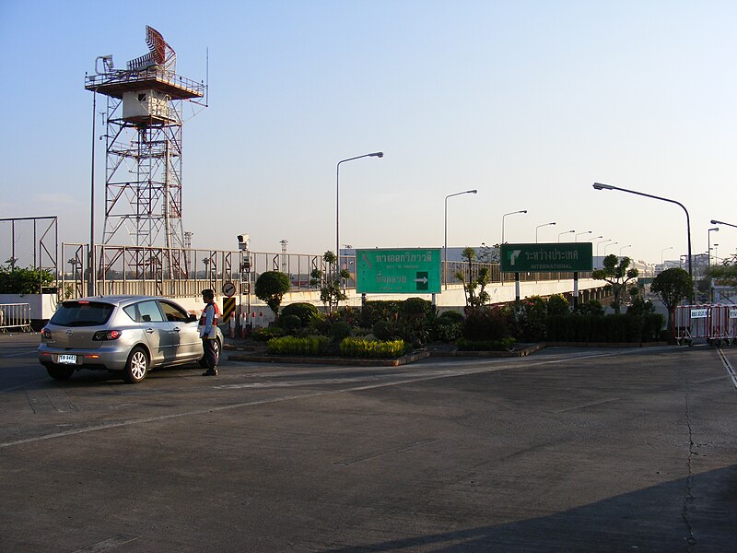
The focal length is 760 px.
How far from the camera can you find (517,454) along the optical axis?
871 centimetres

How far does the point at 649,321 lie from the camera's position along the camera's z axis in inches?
1009

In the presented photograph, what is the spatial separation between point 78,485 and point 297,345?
1324 cm

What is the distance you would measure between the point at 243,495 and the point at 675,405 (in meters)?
8.01

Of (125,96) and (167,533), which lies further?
(125,96)

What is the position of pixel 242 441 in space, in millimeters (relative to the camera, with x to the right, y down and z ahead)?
(-1569, 2063, 9445)

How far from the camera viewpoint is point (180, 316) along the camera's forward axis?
16.6m

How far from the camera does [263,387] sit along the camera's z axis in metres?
14.6

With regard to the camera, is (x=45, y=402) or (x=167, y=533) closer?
(x=167, y=533)

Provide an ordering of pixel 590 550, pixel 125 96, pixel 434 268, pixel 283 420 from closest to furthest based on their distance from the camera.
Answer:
1. pixel 590 550
2. pixel 283 420
3. pixel 434 268
4. pixel 125 96

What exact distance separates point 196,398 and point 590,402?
669 centimetres

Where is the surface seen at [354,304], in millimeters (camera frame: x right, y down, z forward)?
(-805, 1584, 42688)

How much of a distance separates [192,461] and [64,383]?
7.44m

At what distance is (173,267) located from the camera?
39688 millimetres

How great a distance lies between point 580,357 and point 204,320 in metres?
10.8

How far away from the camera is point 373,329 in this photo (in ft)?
73.6

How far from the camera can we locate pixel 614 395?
43.9 ft

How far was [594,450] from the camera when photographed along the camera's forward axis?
8.91 metres

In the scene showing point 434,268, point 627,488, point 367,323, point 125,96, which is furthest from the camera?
point 125,96

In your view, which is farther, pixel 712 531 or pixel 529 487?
pixel 529 487

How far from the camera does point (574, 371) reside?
17344 mm

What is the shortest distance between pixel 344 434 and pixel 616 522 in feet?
14.5

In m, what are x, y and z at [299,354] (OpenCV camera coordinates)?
(-1.87, 2.12, 20.59)
